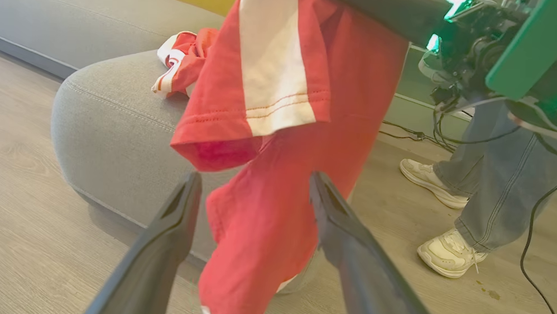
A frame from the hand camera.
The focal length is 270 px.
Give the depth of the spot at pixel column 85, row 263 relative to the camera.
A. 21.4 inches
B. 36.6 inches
A. 21.4 inches
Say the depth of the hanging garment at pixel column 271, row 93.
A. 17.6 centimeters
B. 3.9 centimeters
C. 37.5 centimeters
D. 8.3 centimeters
A. 17.6 centimeters
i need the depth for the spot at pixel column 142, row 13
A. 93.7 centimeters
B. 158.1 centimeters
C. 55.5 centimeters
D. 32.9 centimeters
A. 93.7 centimeters
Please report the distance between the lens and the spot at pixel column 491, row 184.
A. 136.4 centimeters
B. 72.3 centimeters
B. 72.3 centimeters
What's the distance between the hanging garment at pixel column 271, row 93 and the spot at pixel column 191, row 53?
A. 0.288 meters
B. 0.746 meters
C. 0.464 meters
A. 0.288 meters
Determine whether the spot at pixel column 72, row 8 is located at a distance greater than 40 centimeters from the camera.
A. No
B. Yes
B. Yes
